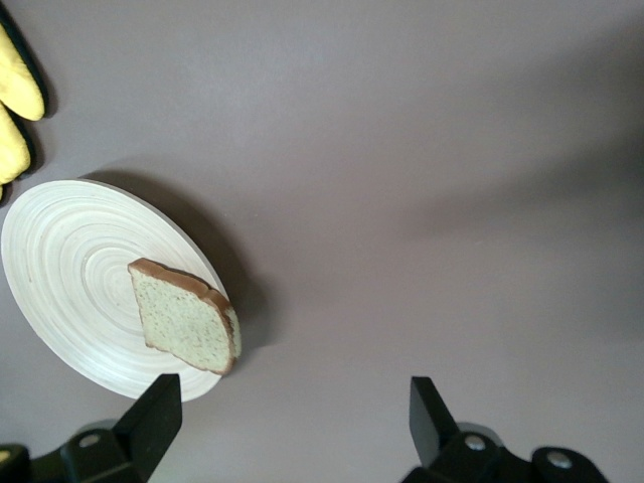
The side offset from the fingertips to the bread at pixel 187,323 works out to 0.134 meters to the left.
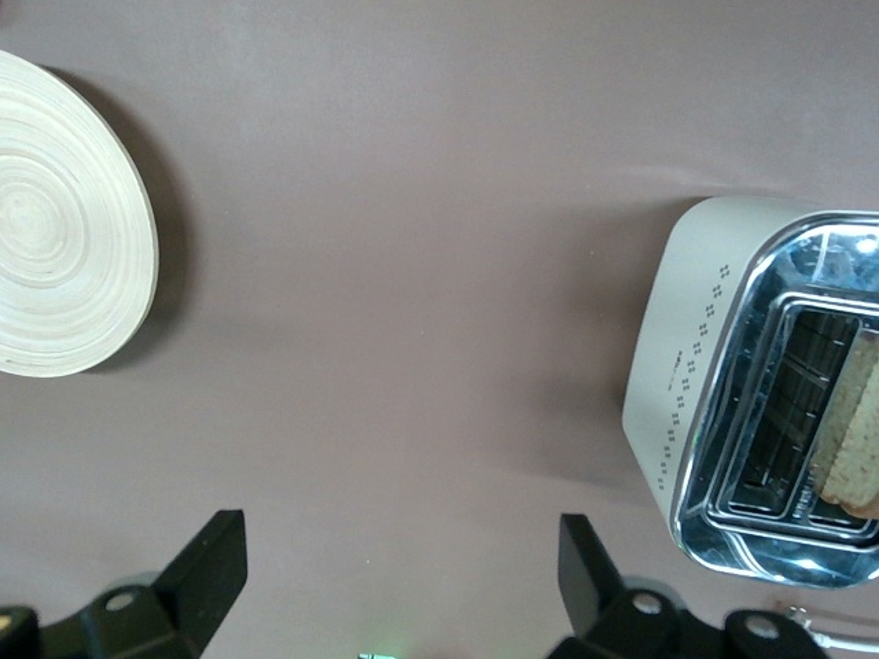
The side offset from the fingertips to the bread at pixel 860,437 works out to 0.259 meters to the right.
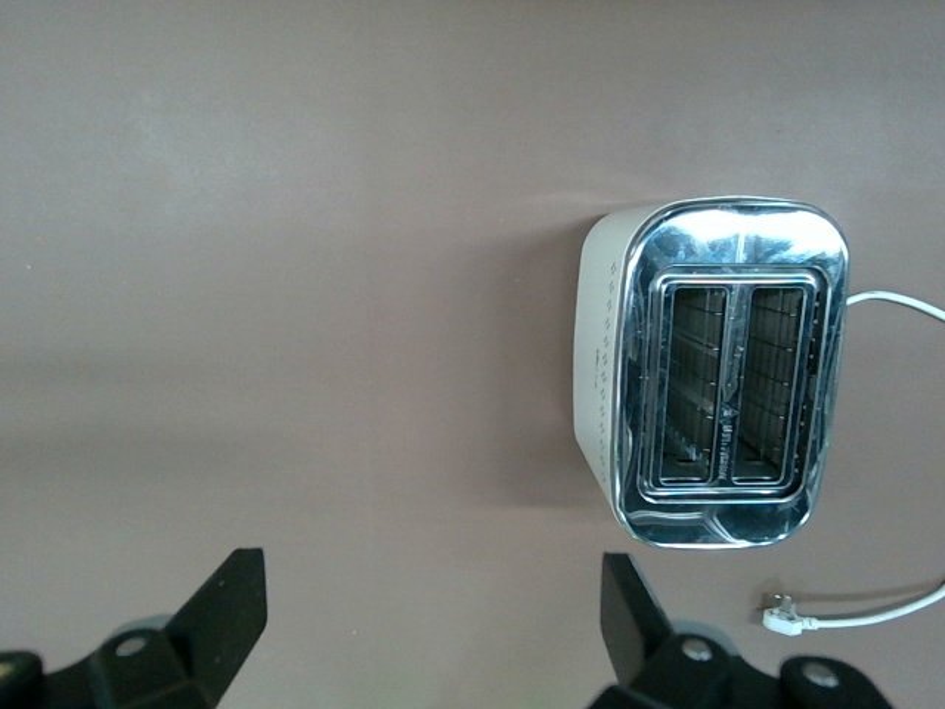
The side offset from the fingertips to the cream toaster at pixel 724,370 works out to 0.181 meters to the right.
